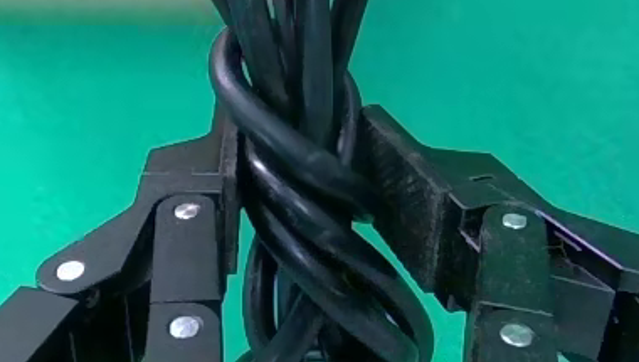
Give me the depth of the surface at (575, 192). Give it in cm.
About 27.3 cm.
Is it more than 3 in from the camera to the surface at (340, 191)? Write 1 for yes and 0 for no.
1
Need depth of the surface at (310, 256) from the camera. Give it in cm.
About 14.2 cm.
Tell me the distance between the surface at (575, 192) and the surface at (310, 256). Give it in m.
About 0.162 m.
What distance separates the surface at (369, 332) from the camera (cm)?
About 14.5 cm.
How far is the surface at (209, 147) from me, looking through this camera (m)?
About 0.145 m.
